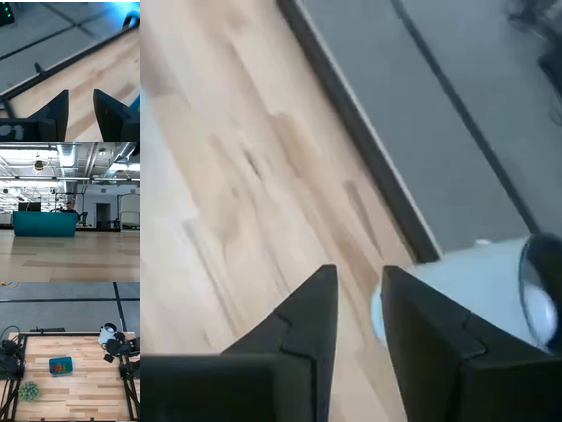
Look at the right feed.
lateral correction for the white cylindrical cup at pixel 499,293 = right
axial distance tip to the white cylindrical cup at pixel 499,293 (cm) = 16.4
